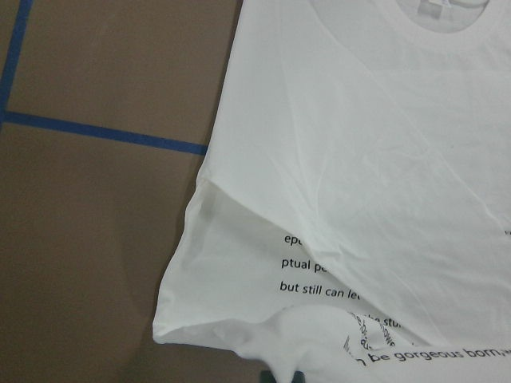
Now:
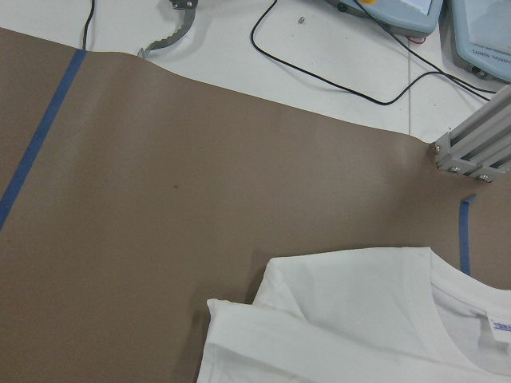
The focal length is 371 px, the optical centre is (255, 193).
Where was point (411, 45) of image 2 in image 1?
out of view
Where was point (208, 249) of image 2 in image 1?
out of view
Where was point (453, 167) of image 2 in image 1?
out of view
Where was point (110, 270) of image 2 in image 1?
out of view
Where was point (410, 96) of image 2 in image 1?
out of view
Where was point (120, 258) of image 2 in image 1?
out of view
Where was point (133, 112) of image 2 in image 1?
out of view
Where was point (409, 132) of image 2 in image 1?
out of view
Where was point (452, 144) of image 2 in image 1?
out of view
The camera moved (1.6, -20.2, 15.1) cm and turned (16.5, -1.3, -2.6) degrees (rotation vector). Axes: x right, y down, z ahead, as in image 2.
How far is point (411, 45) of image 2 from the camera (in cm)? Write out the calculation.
In image 1: out of view, so can't triangulate
Depth by eye ≈ 60.7 cm
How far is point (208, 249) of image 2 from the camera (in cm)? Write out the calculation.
In image 1: out of view, so can't triangulate
Depth by eye ≈ 30.5 cm
